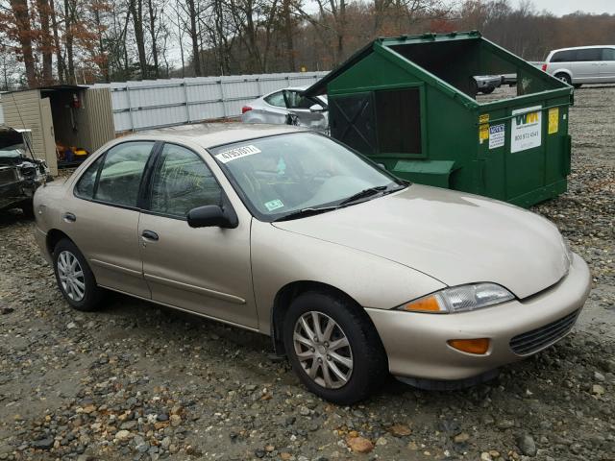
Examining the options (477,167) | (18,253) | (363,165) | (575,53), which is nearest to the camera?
(363,165)

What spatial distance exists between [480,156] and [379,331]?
382 cm

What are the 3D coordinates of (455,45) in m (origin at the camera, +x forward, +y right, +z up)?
(8.54, 2.02, 2.53)

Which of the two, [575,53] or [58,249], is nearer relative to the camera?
[58,249]

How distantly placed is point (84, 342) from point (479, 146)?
4186mm

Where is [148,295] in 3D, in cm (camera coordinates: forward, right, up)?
(445, -113, -46)

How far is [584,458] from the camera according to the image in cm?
282

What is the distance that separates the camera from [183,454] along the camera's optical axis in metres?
3.12

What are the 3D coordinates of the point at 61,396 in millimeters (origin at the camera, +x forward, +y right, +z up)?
(3816, -1508, -1014)

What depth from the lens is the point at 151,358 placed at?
4.25m

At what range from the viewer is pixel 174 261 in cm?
407

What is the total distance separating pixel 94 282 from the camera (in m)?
5.00

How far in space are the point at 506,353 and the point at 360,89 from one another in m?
4.90

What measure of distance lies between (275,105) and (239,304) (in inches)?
491

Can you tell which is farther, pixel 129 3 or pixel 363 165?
pixel 129 3

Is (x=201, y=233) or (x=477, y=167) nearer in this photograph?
(x=201, y=233)

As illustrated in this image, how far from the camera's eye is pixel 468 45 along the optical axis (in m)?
8.58

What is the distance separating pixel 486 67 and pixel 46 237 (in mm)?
6130

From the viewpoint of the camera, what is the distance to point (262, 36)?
42.6 metres

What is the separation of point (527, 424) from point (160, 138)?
119 inches

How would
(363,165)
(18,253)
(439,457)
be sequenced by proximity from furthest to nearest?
(18,253), (363,165), (439,457)

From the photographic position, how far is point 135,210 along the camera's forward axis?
4.40m

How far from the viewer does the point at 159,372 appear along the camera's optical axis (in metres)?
4.04
